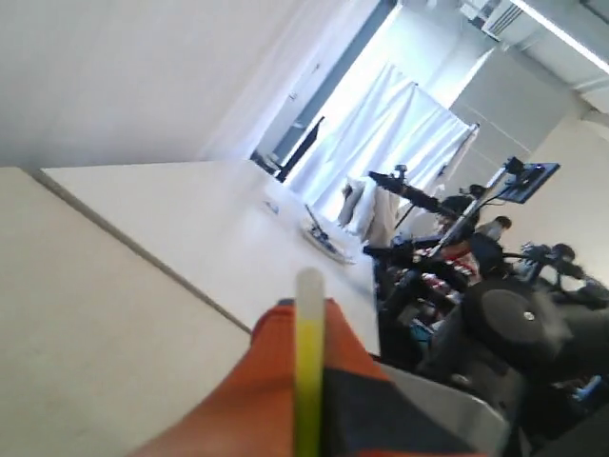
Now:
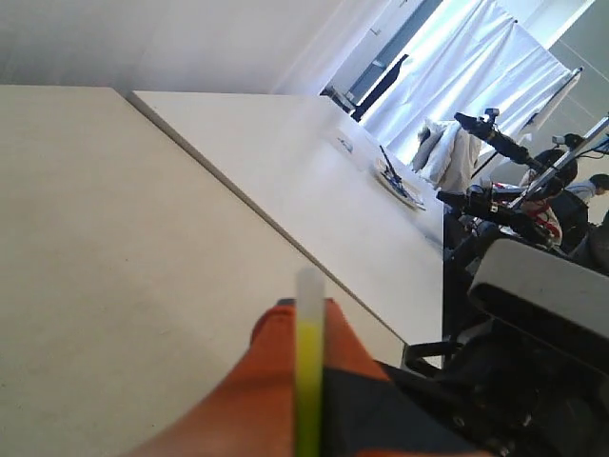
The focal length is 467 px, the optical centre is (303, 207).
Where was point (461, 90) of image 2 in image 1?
[377, 148]
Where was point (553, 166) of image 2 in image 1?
[463, 214]
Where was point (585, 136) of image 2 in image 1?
[487, 186]
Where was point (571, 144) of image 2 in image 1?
[476, 193]
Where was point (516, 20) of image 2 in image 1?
[416, 83]
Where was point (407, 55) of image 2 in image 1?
[324, 117]
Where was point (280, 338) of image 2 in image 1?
on the gripper
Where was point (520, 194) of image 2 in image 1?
[438, 242]
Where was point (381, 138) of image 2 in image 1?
[306, 197]
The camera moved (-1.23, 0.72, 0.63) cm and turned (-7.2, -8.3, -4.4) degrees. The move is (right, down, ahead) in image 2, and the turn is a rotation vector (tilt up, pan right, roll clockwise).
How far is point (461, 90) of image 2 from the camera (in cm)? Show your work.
Same point in image 1: (377, 148)
Lens distortion: small
Corrected for the turn = (377, 148) rotated by (7.2, 8.3, 4.4) degrees = (458, 93)
Disparity in x = 458 - 461 = -3 px, too small to triangulate
Depth by eye ≈ 331.9 cm
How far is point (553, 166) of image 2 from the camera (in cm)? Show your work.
Same point in image 1: (463, 214)
Lens distortion: small
Corrected for the turn = (463, 214) rotated by (7.2, 8.3, 4.4) degrees = (545, 169)
Disparity in x = 545 - 553 = -8 px, too small to triangulate
Depth by eye ≈ 150.9 cm
